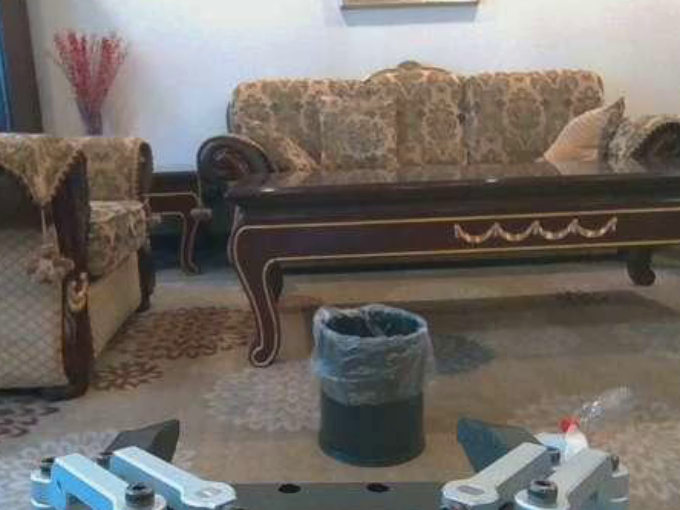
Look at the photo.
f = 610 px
Question: From where the camera sits, does the bin at (371, 385) lie nearer than the spot at pixel (69, 51)?
(a) No (b) Yes
Answer: (b) Yes

Question: I need the depth offset of the spot at pixel (284, 26) relative to the spot at pixel (245, 235), please.
(a) 3.63 m (b) 1.91 m
Answer: (b) 1.91 m

Question: Work out how far the spot at pixel (88, 103) is from the camera's viewpoint.
(a) 3.33 m (b) 6.04 m (c) 1.01 m (d) 1.84 m
Answer: (a) 3.33 m

Question: Range to the spot at pixel (375, 40)?
(a) 3.62 m (b) 14.97 m (c) 7.36 m
Answer: (a) 3.62 m

Question: The bin at (371, 385) to the spot at pixel (351, 134), how far?
(a) 3.38 m (b) 2.25 m
Answer: (b) 2.25 m

